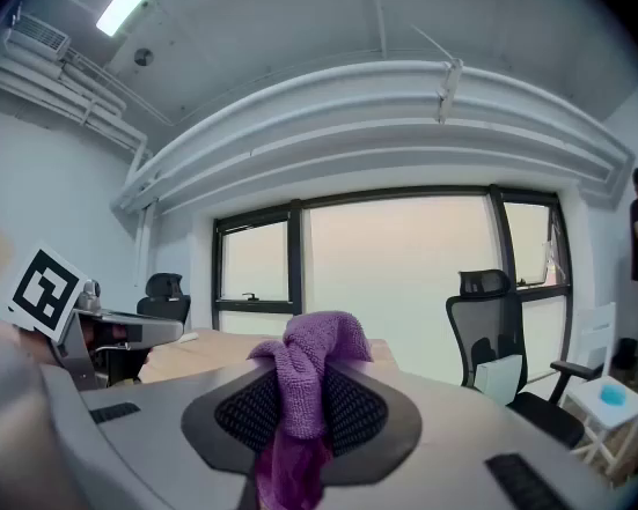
- the floppy cloth at [303, 414] distance to camera: 7.1 cm
- farther object (the spot at [391, 120] | the spot at [343, 359]): the spot at [391, 120]
- estimated 3D distance, the spot at [167, 301] to the floppy cloth at [303, 414]: 143.9 cm
- measured depth of the spot at [263, 189]: 120.8 cm
- nearer to lens (the spot at [271, 301] / the spot at [343, 132]): the spot at [343, 132]
- estimated 3D distance, the spot at [343, 359] to the spot at [263, 189]: 131.2 cm
